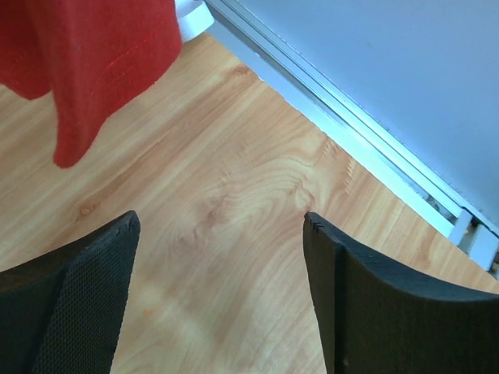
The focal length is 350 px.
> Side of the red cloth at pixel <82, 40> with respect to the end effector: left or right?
Left.
